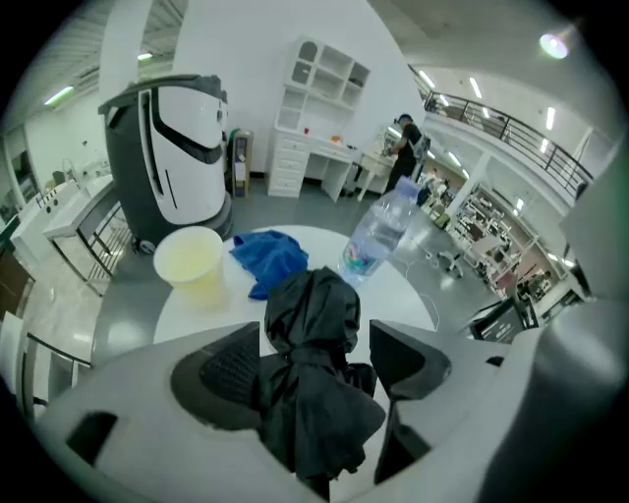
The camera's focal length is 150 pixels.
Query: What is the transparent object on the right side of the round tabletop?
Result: A plastic bottle
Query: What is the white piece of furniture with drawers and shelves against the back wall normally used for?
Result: It is normally used for working at and for storing items.
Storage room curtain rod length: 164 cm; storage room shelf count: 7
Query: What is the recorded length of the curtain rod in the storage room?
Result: 164 cm
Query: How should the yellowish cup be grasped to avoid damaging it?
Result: Gently, without squeezing it
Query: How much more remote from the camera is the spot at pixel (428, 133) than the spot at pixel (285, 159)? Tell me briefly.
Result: 1.90 meters more distance.
